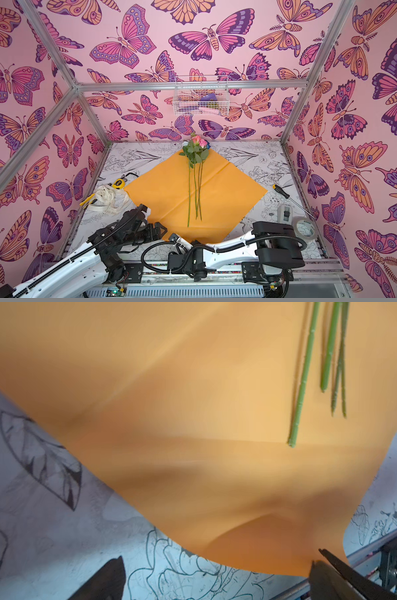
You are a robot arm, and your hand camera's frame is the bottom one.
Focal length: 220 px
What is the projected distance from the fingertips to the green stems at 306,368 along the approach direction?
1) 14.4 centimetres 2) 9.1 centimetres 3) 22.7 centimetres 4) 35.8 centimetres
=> 1
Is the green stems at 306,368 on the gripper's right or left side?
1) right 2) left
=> 1
